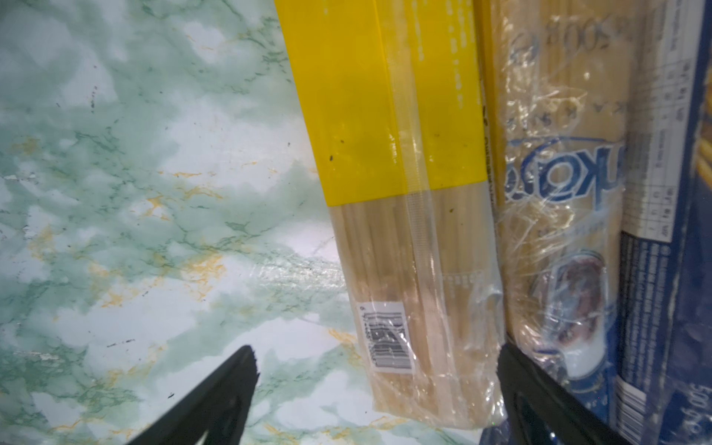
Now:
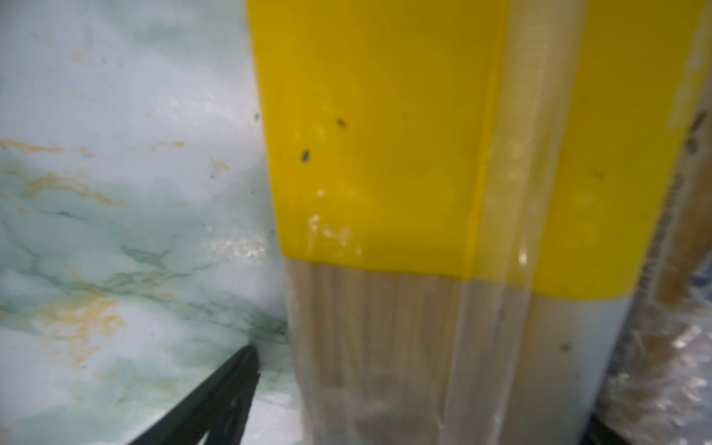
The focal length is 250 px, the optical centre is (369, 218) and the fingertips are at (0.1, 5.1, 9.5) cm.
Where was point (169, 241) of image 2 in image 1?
[249, 216]
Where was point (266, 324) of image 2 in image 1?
[300, 263]
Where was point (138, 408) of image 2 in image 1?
[232, 328]
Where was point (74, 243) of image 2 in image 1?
[204, 222]
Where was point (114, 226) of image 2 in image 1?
[223, 211]
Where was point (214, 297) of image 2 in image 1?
[272, 248]
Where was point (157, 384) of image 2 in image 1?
[242, 310]
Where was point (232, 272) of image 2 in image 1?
[280, 231]
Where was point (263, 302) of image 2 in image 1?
[297, 248]
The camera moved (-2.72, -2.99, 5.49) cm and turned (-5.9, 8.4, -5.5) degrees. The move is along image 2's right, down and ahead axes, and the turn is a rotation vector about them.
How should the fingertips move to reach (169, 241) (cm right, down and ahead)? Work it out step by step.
Match in image 1: (249, 216)
Lens distortion: small
With the camera's turn undone = (249, 216) rotated by (5.9, -8.4, 5.5) degrees = (201, 174)
Parallax in y = 174 - 241 = -67 px
Pixels from centre = 174 - 218 = -44 px
Depth = (focal length · move down - pixels from centre · move ahead) / parallax = (250 · (-2.99) - (-44) · 5.49) / (-67) = (-747.5 - (-241.56)) / (-67) = -505.94 / (-67) = 7.6 cm
Right of the camera = (x - centre x) · depth / focal length = (169 - 369) · 7.6 / 250 = -6.1 cm
Down from the camera = (y - centre y) · depth / focal length = (241 - 218) · 7.6 / 250 = 0.7 cm
Offset = (right, down, depth) - fingertips = (-6.1, 0.7, 7.6) - (0.1, 5.1, 9.5) = (-6.2, -4.4, -1.9) cm
Would closing now pinch that exact spot? no
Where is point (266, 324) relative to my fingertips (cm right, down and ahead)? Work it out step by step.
Match in image 1: (300, 263)
Lens distortion: small
With the camera's turn undone = (300, 263) rotated by (5.9, -8.4, 5.5) degrees = (257, 230)
Parallax in y = 230 - 324 = -94 px
Pixels from centre = 230 - 218 = 12 px
Depth = (focal length · move down - pixels from centre · move ahead) / parallax = (250 · (-2.99) - 12 · 5.49) / (-94) = (-747.5 - 65.88) / (-94) = -813.38 / (-94) = 8.7 cm
Right of the camera ≈ -3.6 cm
Down from the camera ≈ 3.5 cm
Offset = (right, down, depth) - fingertips = (-3.6, 3.5, 8.7) - (0.1, 5.1, 9.5) = (-3.7, -1.6, -0.8) cm
Would closing now pinch that exact spot? no
